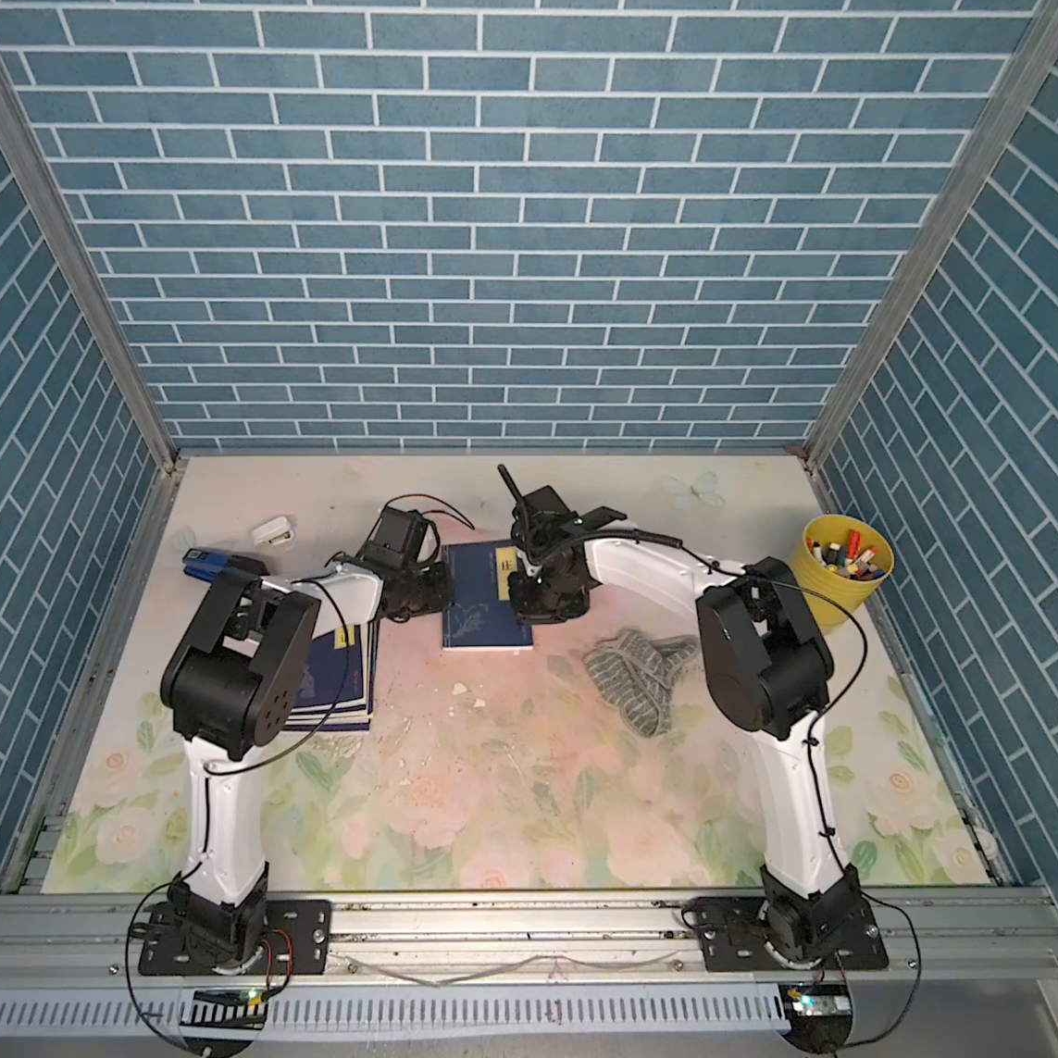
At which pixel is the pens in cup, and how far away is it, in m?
(848, 560), 0.960 m
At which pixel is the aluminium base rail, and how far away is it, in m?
(51, 943), 0.762 m
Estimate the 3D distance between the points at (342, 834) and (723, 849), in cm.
45.8
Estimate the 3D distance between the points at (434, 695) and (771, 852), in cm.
44.8
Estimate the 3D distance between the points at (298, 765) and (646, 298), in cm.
82.7
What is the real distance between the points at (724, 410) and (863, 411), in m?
0.22
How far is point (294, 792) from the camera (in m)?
0.86
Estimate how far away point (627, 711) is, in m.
0.92
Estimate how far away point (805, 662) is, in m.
0.59
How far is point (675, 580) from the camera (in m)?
0.63
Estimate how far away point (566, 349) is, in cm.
110.0
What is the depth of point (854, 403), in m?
1.16
